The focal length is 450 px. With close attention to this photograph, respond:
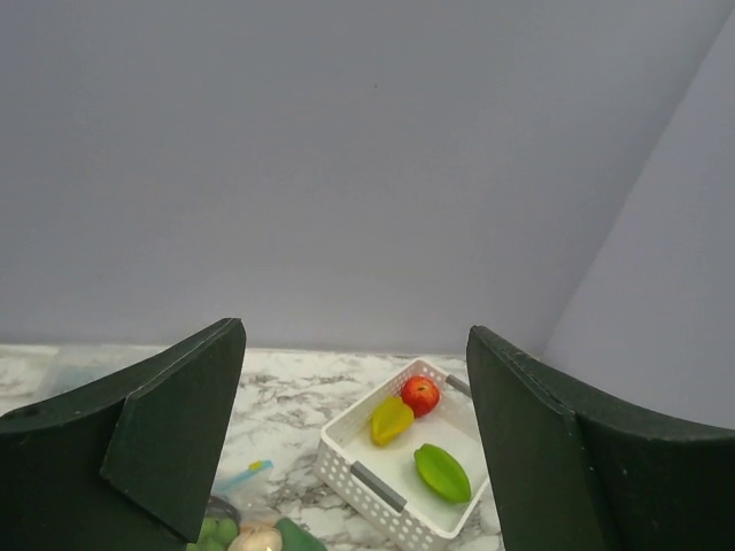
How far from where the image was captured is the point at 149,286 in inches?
28.04

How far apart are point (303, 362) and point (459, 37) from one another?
0.60m

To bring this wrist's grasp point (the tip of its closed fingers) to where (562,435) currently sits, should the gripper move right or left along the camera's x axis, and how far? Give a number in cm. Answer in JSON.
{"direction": "right", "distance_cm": 3.8}

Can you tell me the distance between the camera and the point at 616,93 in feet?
2.65

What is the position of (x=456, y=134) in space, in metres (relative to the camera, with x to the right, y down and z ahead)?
(0.143, -0.243, 0.748)

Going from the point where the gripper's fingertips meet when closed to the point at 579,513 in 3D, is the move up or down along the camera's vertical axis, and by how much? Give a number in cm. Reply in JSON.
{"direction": "down", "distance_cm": 1.7}

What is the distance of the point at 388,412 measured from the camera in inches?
28.38

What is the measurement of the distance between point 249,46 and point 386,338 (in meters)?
0.59

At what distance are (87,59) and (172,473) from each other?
24.17 inches

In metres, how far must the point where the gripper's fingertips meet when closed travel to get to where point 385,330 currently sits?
0.78

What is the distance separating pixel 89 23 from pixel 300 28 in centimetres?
24.9

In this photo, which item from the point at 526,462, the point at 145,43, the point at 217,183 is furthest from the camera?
the point at 217,183

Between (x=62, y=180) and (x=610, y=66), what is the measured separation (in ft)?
2.89

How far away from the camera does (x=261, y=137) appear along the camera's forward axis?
649mm

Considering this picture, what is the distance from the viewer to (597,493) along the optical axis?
6.3 centimetres

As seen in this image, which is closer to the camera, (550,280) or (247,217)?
(247,217)

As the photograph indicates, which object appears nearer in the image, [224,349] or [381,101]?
[224,349]

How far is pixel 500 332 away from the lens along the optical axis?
105.2cm

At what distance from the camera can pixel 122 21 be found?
528 millimetres

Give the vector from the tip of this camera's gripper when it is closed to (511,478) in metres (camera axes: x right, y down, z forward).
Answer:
(0.038, 0.026, -0.048)

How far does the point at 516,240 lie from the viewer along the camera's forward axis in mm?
917

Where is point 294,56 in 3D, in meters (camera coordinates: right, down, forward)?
(-0.103, -0.305, 0.607)

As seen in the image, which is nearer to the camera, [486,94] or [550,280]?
[486,94]

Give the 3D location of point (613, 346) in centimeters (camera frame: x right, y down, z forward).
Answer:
(52.7, 14.1, 96.9)

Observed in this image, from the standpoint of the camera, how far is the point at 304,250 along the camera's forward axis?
0.77 meters

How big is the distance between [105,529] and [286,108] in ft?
2.09

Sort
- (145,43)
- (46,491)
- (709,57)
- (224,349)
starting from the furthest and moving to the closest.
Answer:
(709,57) > (145,43) > (224,349) > (46,491)
